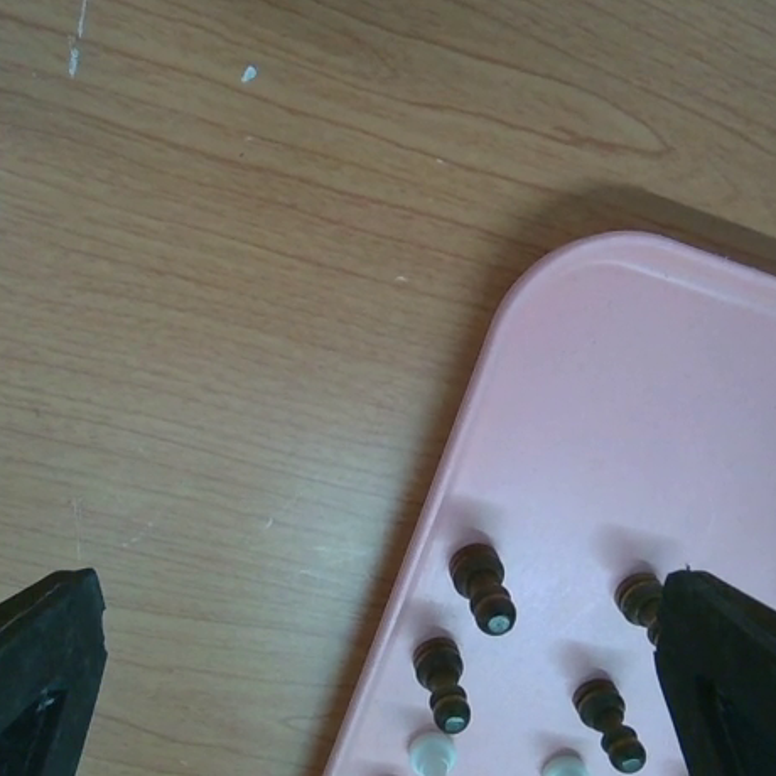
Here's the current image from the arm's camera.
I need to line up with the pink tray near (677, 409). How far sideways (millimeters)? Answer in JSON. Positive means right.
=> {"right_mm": 87}
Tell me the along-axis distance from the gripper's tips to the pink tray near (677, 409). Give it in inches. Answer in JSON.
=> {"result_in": 3.9}
